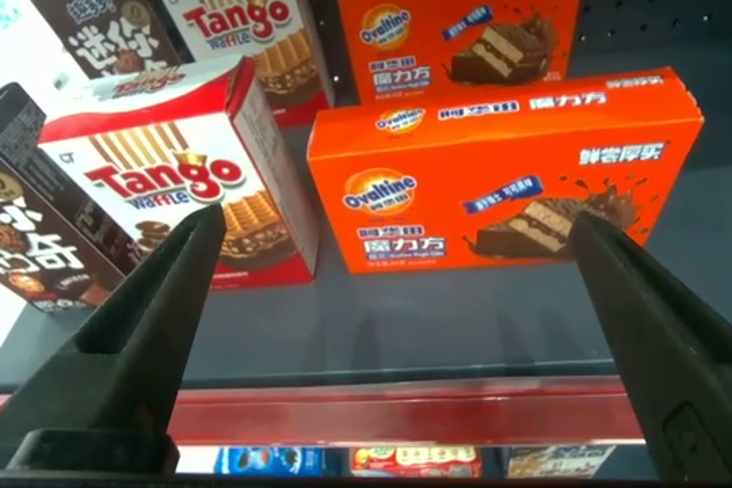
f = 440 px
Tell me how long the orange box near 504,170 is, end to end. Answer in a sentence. It's about 17.1 cm long.
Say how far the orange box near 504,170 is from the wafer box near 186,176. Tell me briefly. Best guess: 15.3 cm.
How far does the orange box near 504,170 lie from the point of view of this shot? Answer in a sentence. The camera is 20.8 cm from the orange box near 504,170.
